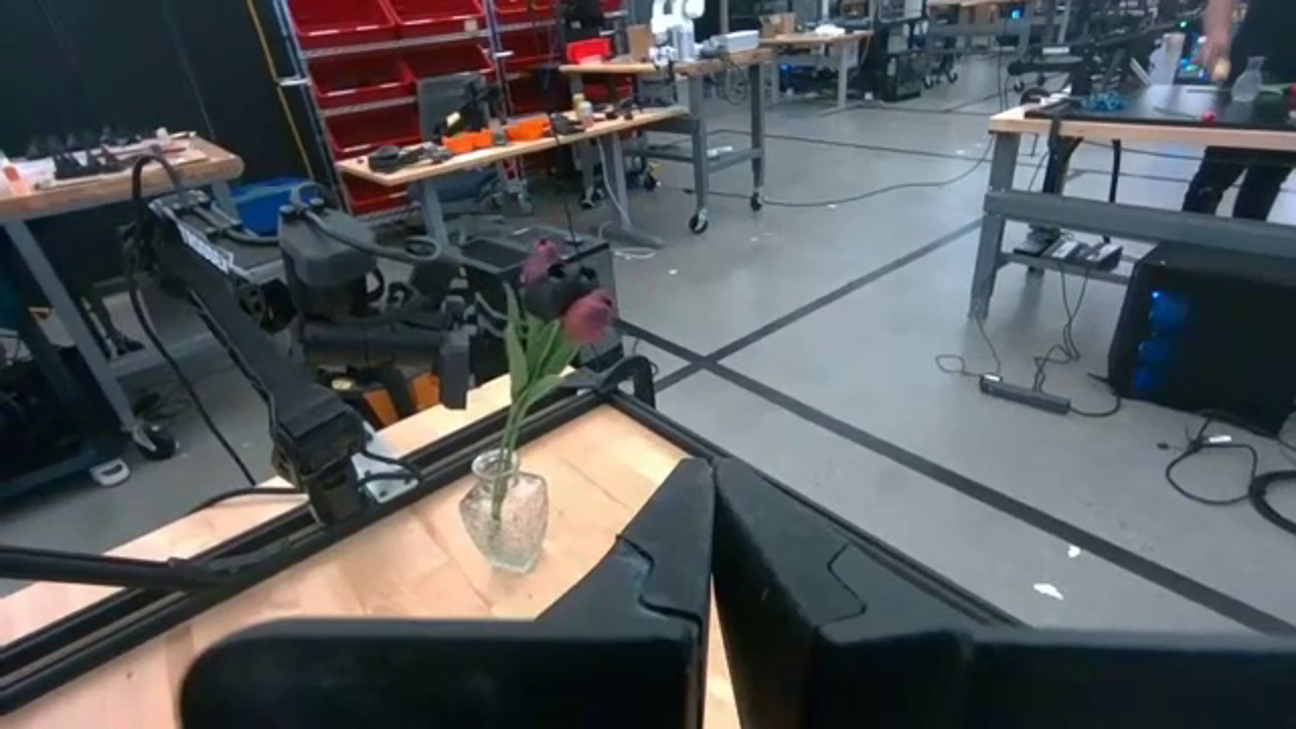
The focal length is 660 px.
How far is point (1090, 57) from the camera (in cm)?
251.5
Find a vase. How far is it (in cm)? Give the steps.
Location: (507, 529)
Edge pixels: (491, 564), (517, 458)
Size in the image = √((517 - 491)² + (564 - 458)²) = 109 px
Physical size ≈ 11.7 cm
Distance from the camera = focal length · physical size / size in the image = 660 · 11.7 / 109 = 70.8 cm
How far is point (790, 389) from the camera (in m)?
2.507
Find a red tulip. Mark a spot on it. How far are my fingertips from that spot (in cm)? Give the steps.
Where the fingertips would meet: at (714, 480), depth ≈ 10.9 cm
Red tulip: at (588, 320), depth ≈ 53.3 cm
Ahead = object depth - fingertip depth = 53.3 - 10.9 = 42.4 cm
Right of the fingertips ≈ -6.2 cm
Down from the fingertips ≈ -5.8 cm
Total distance = √(ahead² + right² + down²) = √(42.4² + (-6.2)² + (-5.8)²) = 43.2 cm
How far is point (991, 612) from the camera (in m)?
0.561
